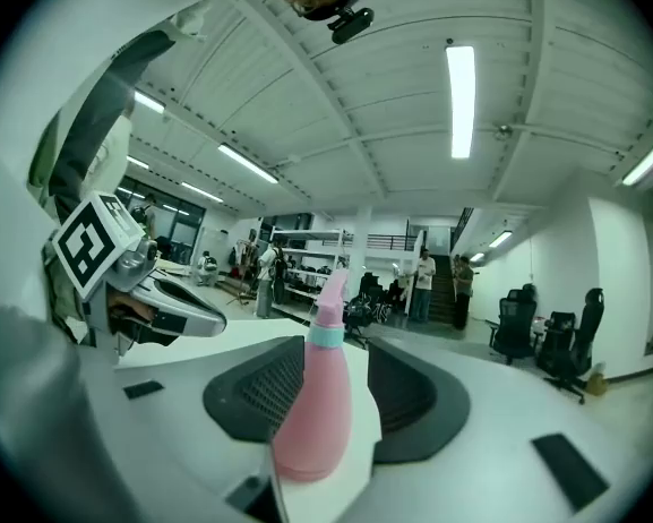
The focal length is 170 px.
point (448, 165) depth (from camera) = 204.4cm
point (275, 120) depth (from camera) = 184.5cm
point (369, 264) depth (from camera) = 476.3cm
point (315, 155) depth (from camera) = 246.1cm
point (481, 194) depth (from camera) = 238.0cm
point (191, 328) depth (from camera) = 13.8cm
